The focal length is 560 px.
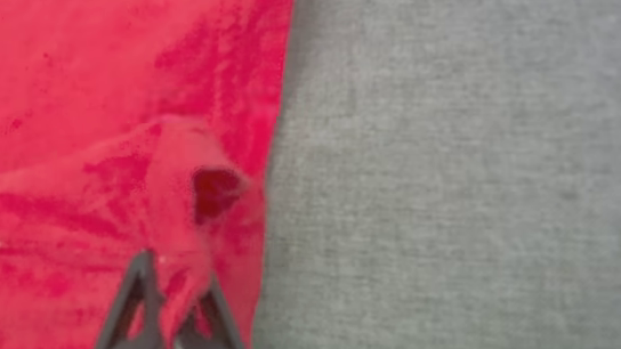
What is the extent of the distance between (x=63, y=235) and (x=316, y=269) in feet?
0.195

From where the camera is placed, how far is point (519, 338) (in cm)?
12.1

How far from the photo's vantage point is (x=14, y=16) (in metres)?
0.169

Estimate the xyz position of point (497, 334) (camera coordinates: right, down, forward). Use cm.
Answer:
(3.7, 3.2, 12.1)

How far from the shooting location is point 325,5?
0.167 meters

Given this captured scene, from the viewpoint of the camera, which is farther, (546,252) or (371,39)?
(371,39)

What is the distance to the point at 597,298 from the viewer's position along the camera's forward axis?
0.126 m

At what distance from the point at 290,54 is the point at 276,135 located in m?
0.027

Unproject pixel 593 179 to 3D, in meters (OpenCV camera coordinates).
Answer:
(0.059, 0.002, 0.138)

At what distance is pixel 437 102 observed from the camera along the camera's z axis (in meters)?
0.149

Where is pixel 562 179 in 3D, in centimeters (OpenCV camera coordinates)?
(5.3, 0.2, 13.8)

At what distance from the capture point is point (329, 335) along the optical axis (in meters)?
0.120

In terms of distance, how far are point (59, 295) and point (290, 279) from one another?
0.175 ft

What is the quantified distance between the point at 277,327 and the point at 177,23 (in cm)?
8.7

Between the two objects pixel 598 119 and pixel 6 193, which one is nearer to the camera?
pixel 6 193

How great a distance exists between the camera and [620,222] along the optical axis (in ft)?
0.438

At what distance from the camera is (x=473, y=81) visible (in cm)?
15.2

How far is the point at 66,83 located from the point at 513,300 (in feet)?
0.409

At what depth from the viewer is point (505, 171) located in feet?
0.456

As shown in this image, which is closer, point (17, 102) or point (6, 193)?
point (6, 193)

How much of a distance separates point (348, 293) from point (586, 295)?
0.151 feet
